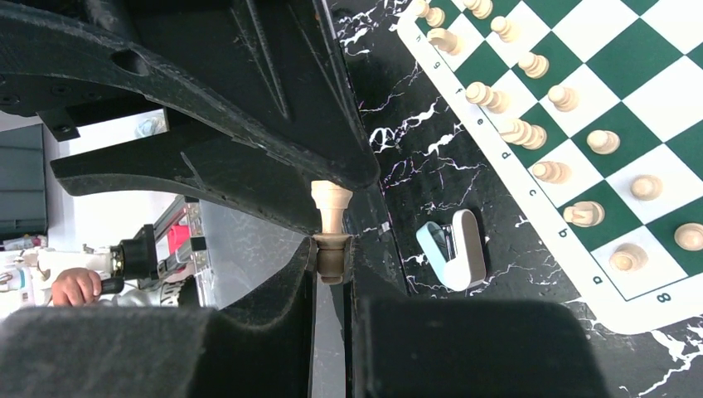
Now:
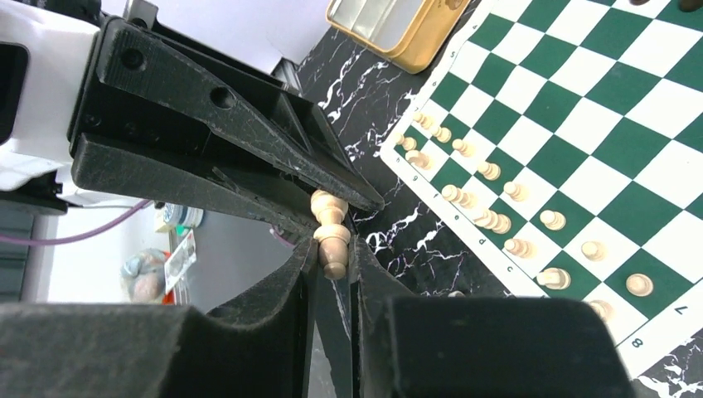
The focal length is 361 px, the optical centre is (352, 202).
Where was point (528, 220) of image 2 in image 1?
[569, 137]
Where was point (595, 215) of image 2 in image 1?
[662, 142]
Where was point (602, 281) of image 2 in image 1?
[644, 224]
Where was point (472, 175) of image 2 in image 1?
[510, 68]
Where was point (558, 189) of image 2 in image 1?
[621, 100]
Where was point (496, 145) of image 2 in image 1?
[551, 28]
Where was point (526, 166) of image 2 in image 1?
[585, 63]
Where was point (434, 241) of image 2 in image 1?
[449, 147]
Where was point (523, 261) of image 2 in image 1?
[551, 187]
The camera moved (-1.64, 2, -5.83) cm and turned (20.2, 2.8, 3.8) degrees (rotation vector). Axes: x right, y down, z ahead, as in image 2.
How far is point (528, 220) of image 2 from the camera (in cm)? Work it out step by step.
Match in image 1: (569, 137)
Lens distortion: small
Corrected for the turn = (569, 137) rotated by (-20.2, -2.8, -3.8) degrees = (544, 252)
Shift in y = 252 - 220 = 32 px
Pixels from centre = 252 - 202 = 50 px
Depth = (focal length * move down - pixels from centre * move ahead) / shift = (361 * 2 - 50 * (-5.83)) / 32 = (722 - (-291.5)) / 32 = 1013.5 / 32 = 31.7 cm
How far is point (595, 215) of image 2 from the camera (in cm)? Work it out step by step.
Match in image 1: (662, 142)
Lens distortion: small
Corrected for the turn = (662, 142) rotated by (-20.2, -2.8, -3.8) degrees = (631, 251)
Shift in x = 631 - 595 = 36 px
Pixels from centre = 631 - 352 = 279 px
Depth = (focal length * move right - pixels from centre * move ahead) / shift = (361 * (-1.64) - 279 * (-5.83)) / 36 = (-592.04 - (-1626.57)) / 36 = 1034.53 / 36 = 28.7 cm
